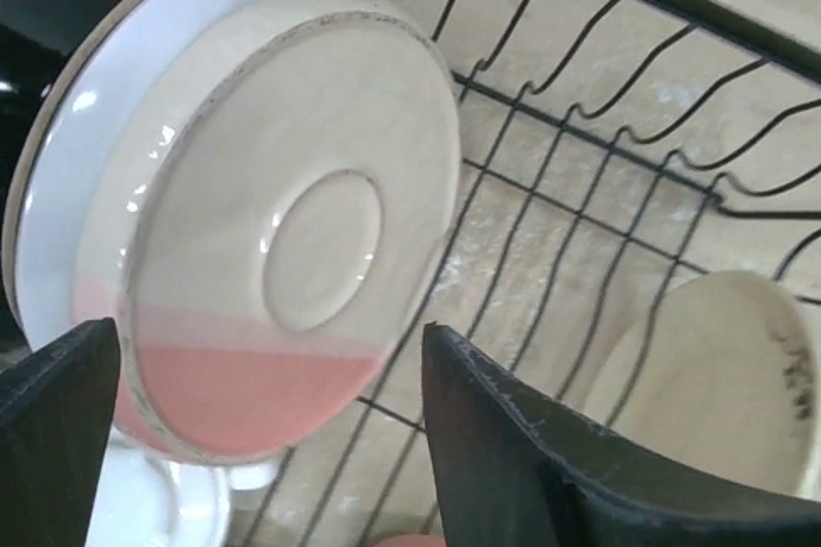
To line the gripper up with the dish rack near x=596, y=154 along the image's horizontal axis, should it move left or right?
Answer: right
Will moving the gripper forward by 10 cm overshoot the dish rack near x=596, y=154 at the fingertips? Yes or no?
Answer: no
